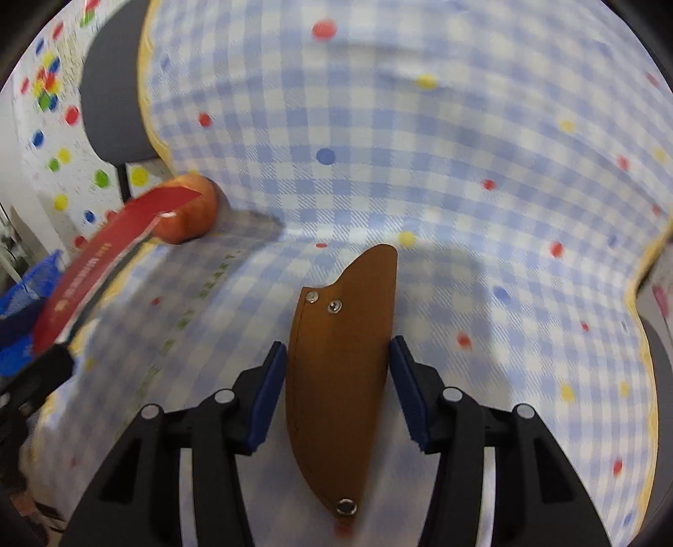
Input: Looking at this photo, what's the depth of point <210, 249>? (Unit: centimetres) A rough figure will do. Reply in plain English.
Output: Looking through the camera, point <210, 249> is about 22 cm away.
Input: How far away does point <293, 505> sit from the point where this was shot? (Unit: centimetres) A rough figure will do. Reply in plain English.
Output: Point <293, 505> has a depth from the camera of 9 cm.
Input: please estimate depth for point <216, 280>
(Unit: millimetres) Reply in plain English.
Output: From where the picture was taken, point <216, 280> is about 190 mm away.
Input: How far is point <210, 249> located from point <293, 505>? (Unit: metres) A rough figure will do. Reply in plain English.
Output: The direct distance between point <210, 249> and point <293, 505> works out to 0.21 m.
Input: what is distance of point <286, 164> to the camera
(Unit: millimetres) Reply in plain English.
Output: Point <286, 164> sits 192 mm from the camera.
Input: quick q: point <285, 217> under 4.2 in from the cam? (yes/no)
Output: No.
